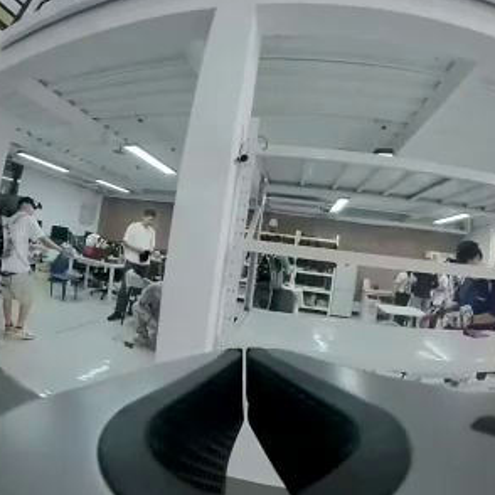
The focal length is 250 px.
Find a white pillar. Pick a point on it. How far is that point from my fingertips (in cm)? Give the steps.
Where the fingertips would meet: pixel (257, 343), depth ≈ 11.0 cm
White pillar: pixel (209, 191), depth ≈ 100.3 cm
Forward = object depth - fingertip depth = 100.3 - 11.0 = 89.3 cm
Right of the fingertips ≈ -12.9 cm
Down from the fingertips ≈ -19.5 cm
Distance = √(forward² + right² + down²) = √(89.3² + (-12.9)² + (-19.5)²) = 92.3 cm
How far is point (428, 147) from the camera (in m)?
2.628
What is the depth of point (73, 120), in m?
2.882
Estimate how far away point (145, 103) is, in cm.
267.8
